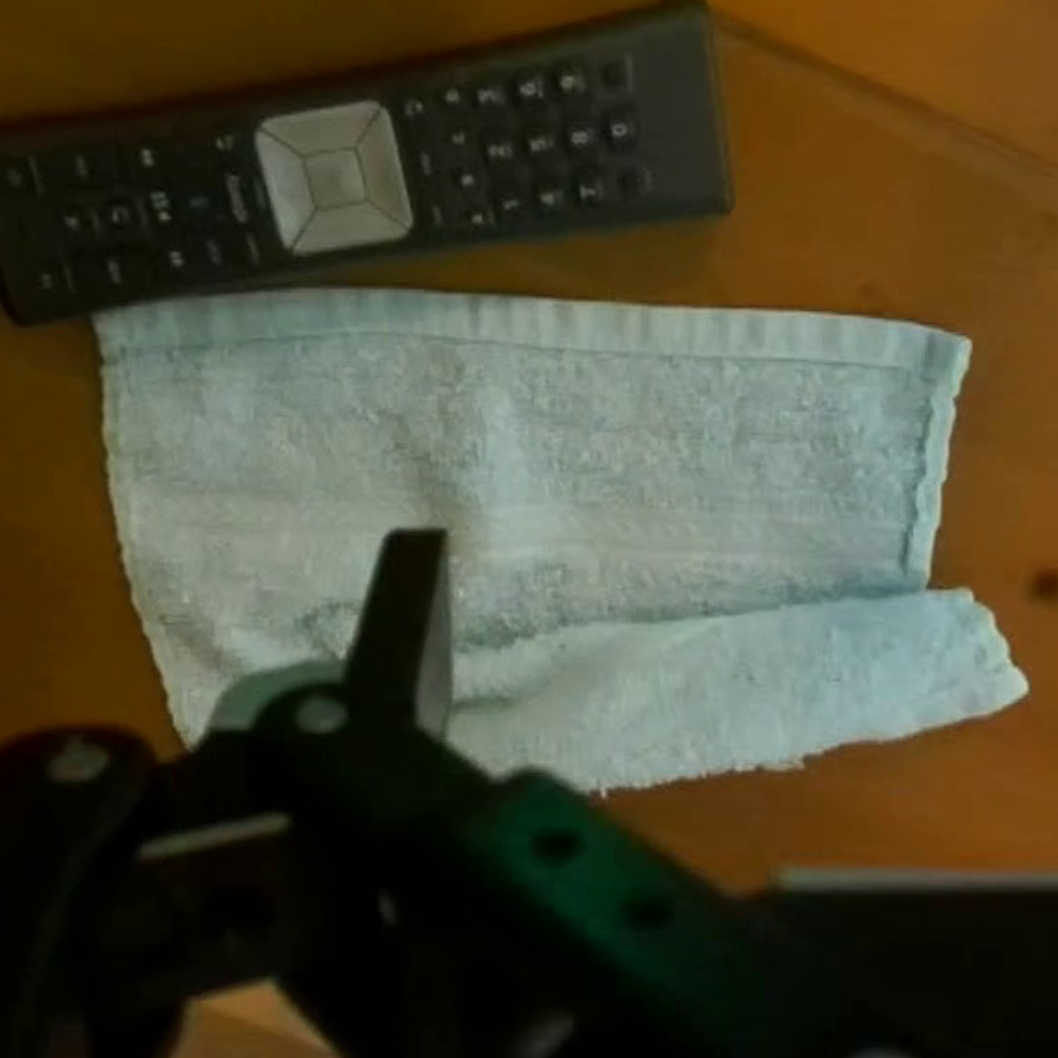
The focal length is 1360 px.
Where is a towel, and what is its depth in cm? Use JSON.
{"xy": [577, 504], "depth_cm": 38.3}
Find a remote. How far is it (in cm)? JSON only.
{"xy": [519, 143], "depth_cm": 32.5}
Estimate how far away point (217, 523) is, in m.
0.390
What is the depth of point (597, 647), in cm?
38.7
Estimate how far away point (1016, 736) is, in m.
0.409
